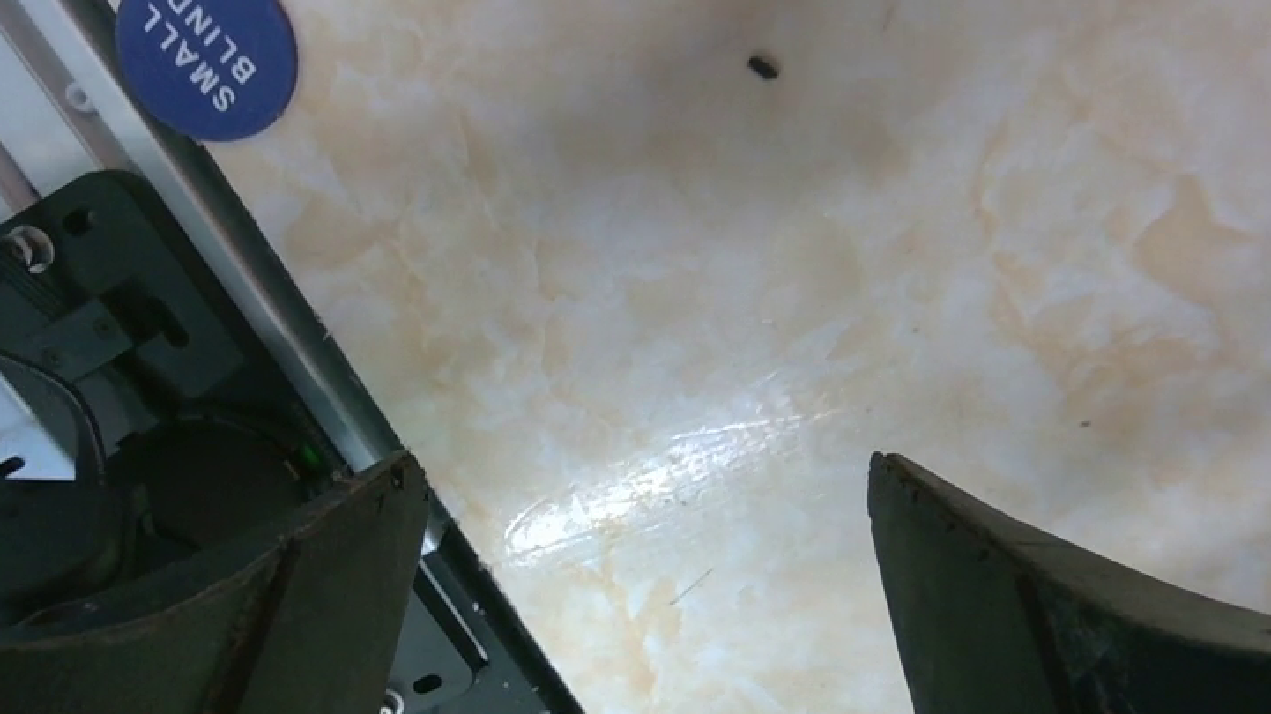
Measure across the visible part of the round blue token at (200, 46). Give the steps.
Real size ≈ 4.8 cm
Opposite edges: (117, 46), (295, 46)
Size in the image = 295 - 117 = 178 px
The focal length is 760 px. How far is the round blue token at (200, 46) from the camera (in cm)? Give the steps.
Distance = focal length · real size / size in the image = 760 · 4.8 / 178 = 20.5 cm
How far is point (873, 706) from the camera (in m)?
0.28
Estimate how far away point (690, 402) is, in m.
0.24
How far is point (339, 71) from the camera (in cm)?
20.8
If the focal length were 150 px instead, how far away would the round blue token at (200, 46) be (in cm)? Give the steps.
Distance = focal length · real size / size in the image = 150 · 4.8 / 178 = 4.0 cm
